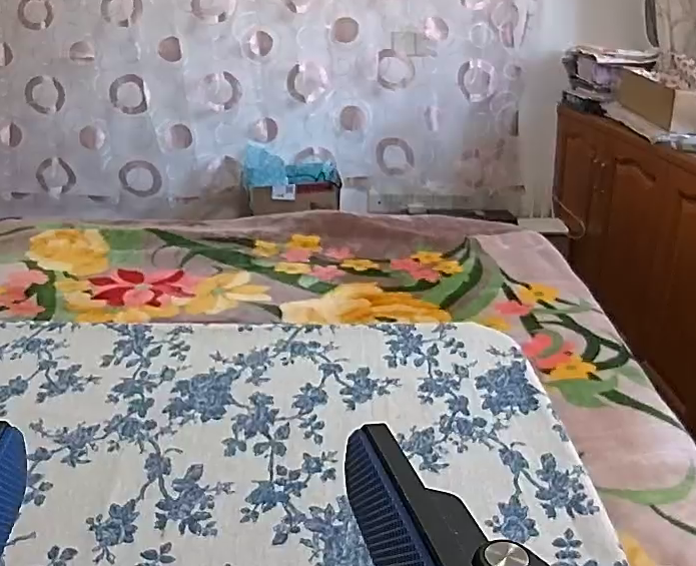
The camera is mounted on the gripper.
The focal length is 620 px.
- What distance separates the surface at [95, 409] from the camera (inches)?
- around 16.6 inches
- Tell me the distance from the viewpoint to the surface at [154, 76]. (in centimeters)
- around 194.8 centimeters
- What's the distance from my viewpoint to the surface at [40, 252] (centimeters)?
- around 128.5 centimeters
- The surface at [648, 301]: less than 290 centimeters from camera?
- yes
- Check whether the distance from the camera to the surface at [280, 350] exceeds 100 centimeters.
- no
